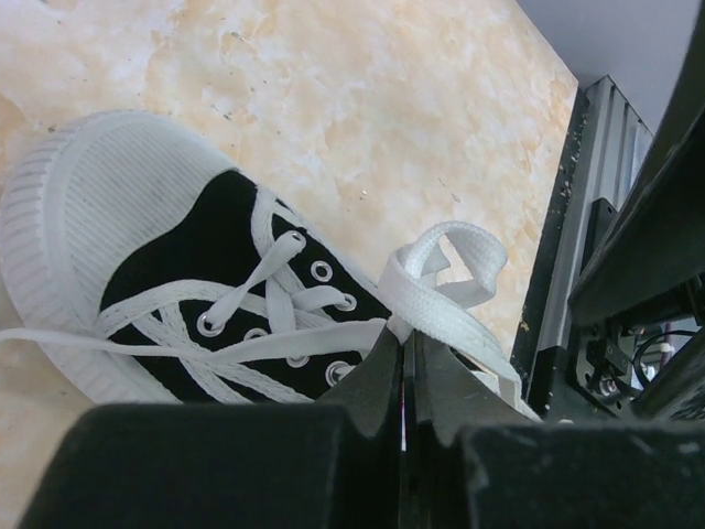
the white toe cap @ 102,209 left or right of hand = Left.
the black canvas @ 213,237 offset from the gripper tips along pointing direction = 3.3 cm.
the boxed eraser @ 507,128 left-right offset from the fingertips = Boxed eraser not visible.
